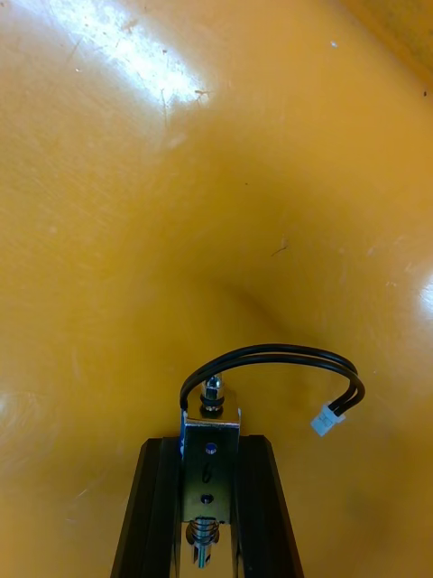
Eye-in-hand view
### the camera and the spot at pixel (372, 284) more than 48 mm apart? Answer yes or no.
yes

### what depth is the spot at pixel (195, 479) at
89 mm

### Compute the depth of the spot at pixel (389, 393) in camera coordinates.
102 mm

